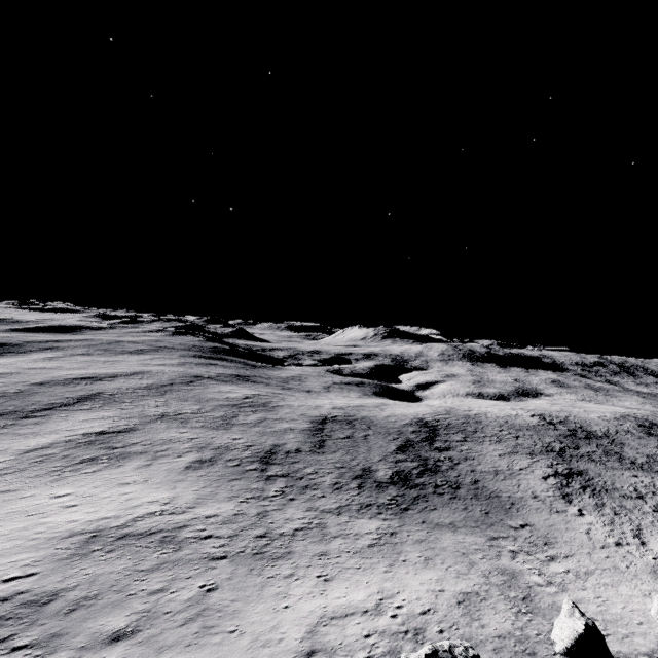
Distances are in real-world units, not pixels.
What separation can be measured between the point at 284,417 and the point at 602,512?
4216 centimetres

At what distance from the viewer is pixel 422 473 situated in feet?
131

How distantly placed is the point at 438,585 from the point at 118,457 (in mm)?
34640

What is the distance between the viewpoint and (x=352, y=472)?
38.1 metres

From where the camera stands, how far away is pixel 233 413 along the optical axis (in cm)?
5559

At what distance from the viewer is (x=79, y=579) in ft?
56.0

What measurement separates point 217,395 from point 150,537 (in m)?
47.3

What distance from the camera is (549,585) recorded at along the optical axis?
883 inches

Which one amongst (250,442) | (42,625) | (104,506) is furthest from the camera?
(250,442)

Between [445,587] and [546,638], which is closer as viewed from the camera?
[546,638]

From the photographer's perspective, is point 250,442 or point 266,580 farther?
point 250,442

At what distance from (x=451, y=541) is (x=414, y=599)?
10.3 m

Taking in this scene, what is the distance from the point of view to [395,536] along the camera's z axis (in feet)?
87.5

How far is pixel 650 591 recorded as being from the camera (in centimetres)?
2266

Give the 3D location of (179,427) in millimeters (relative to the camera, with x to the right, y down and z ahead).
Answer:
(-21726, 14260, 47781)

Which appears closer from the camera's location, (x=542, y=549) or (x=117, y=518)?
(x=117, y=518)

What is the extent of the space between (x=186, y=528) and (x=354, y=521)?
43.9 ft

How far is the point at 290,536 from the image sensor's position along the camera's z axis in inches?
948

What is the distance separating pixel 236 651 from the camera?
44.7 ft

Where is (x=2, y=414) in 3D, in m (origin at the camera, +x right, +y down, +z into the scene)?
(-49.70, 13.07, 50.09)

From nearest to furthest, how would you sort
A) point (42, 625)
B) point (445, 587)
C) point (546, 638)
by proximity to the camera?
point (42, 625) → point (546, 638) → point (445, 587)

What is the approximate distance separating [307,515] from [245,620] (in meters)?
12.9

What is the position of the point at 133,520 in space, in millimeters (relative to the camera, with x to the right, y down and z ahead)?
(-13934, 13641, 23406)
